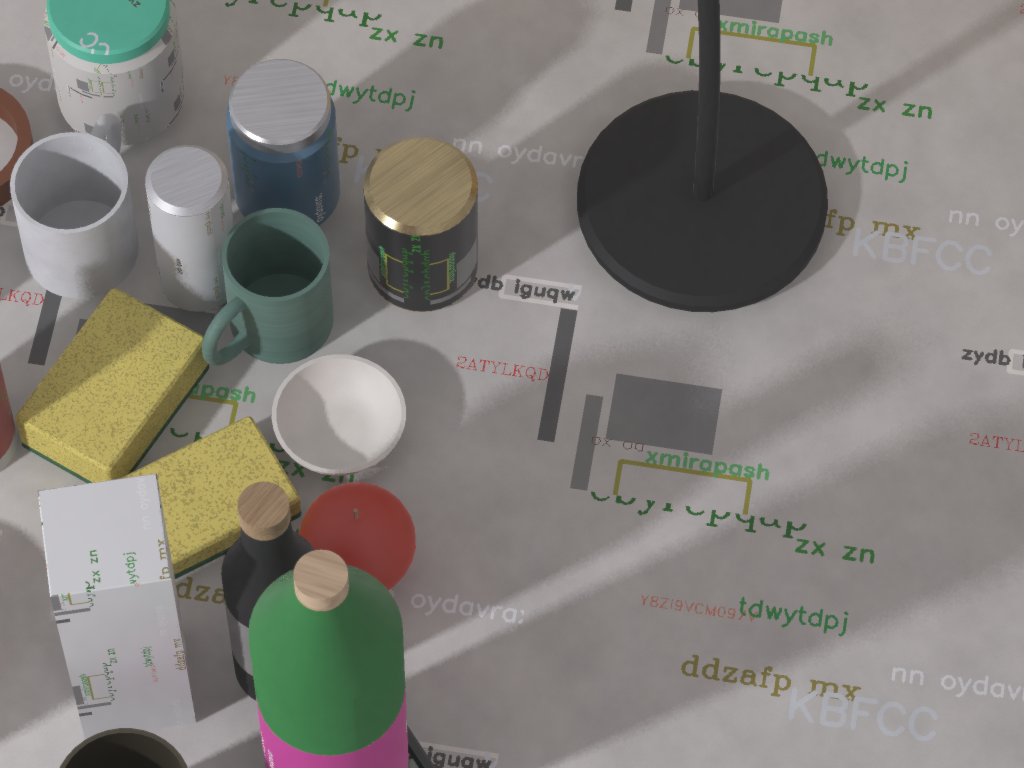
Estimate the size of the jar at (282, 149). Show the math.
Actual size ~ 10.2 cm
Endpoints: (277, 59), (286, 208)
Apparent size = sqrt((286 - 277)**2 + (208 - 59)**2) = 149 px
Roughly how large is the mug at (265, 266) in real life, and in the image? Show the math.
Actual size ~ 10.5 cm
Endpoints: (264, 209), (268, 362)
Apparent size = sqrt((268 - 264)**2 + (362 - 209)**2) = 153 px
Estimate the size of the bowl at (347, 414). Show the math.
Actual size ~ 8.6 cm
Endpoints: (272, 414), (405, 414)
Apparent size = 405 - 272 = 133 px
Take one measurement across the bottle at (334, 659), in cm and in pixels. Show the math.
Actual size ~ 8.5 cm
Endpoints: (252, 663), (403, 657)
Apparent size = sqrt((403 - 252)**2 + (663 - 657)**2) = 151 px
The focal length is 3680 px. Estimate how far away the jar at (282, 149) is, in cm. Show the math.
Distance from the camera = focal length * actual size / apparent size = 3680 * 10.2 / 149 = 251.9 cm
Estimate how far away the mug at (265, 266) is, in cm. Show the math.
Distance from the camera = focal length * actual size / apparent size = 3680 * 10.5 / 153 = 252.5 cm
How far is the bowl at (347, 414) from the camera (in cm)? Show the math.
Distance from the camera = focal length * actual size / apparent size = 3680 * 8.6 / 133 = 238.0 cm
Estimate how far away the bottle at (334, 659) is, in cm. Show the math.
Distance from the camera = focal length * actual size / apparent size = 3680 * 8.5 / 151 = 207.2 cm
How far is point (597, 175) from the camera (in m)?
2.482
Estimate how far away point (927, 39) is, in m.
2.557
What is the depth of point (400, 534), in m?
2.313
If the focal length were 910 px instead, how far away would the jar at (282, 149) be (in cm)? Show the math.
Distance from the camera = focal length * actual size / apparent size = 910 * 10.2 / 149 = 62.3 cm
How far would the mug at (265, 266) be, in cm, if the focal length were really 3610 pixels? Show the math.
Distance from the camera = focal length * actual size / apparent size = 3610 * 10.5 / 153 = 247.7 cm
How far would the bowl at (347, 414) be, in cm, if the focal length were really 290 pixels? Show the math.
Distance from the camera = focal length * actual size / apparent size = 290 * 8.6 / 133 = 18.8 cm
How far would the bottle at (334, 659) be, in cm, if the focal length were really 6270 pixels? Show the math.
Distance from the camera = focal length * actual size / apparent size = 6270 * 8.5 / 151 = 352.9 cm
